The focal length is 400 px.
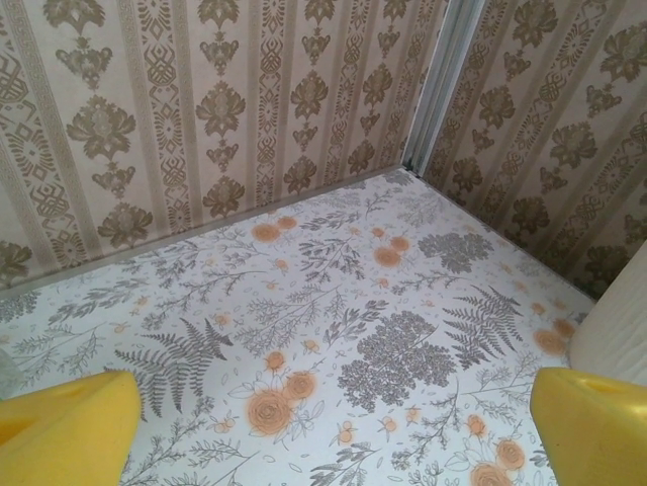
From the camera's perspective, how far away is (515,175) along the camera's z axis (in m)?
0.689

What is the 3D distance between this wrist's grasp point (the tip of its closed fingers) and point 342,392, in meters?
0.341

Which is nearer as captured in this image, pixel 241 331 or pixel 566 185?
pixel 241 331

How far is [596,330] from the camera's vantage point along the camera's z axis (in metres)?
0.447

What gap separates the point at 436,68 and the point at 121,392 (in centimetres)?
75.4

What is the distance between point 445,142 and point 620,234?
0.339 m

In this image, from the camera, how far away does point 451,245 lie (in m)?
0.625

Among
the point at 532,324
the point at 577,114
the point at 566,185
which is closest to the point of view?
the point at 532,324

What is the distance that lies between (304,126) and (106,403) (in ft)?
1.874

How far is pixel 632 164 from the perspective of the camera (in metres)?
0.549

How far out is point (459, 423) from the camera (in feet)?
1.330

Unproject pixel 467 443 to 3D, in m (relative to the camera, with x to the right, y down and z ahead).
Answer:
(0.140, 0.200, 0.390)

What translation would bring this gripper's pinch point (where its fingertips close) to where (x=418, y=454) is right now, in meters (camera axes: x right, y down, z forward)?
(0.086, 0.168, 0.282)

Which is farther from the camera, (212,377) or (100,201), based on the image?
(100,201)

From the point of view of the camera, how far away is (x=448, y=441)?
38.9cm

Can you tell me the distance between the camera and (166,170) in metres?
0.506

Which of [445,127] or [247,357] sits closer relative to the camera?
[247,357]

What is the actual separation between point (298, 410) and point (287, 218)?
0.305 m

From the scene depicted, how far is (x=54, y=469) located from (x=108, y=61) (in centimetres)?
43.1

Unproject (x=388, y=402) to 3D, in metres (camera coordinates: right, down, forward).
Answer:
(0.065, 0.166, 0.412)

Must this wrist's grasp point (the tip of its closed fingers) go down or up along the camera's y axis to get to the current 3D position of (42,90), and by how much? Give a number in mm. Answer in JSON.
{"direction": "up", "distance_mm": 181}

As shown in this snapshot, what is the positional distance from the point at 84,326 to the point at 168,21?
336 mm

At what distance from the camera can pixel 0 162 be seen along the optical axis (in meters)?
0.387

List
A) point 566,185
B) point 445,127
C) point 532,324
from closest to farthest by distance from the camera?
point 532,324 < point 566,185 < point 445,127

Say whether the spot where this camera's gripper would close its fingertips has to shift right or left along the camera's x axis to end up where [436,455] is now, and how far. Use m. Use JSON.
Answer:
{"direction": "right", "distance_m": 0.104}

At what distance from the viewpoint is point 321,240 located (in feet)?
1.924

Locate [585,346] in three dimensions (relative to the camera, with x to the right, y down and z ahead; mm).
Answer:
(306, 122, 461)
